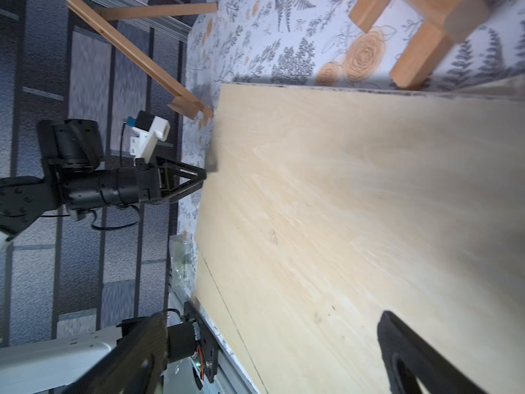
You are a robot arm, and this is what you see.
> Shift needed to aim at the board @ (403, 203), excluding any forward motion?
right 8.8 cm, then up 2.0 cm
> Quick check: fingertips to the board, along the approach axis, how far?
6.9 cm
